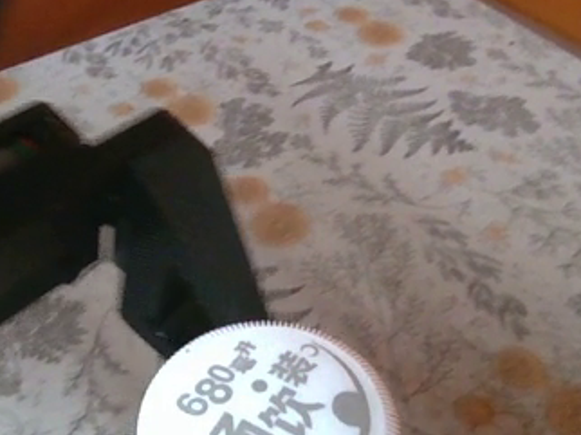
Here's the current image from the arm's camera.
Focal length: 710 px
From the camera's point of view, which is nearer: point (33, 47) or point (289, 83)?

point (289, 83)

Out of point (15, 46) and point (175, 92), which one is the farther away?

point (15, 46)

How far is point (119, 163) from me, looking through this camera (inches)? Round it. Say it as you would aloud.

six inches

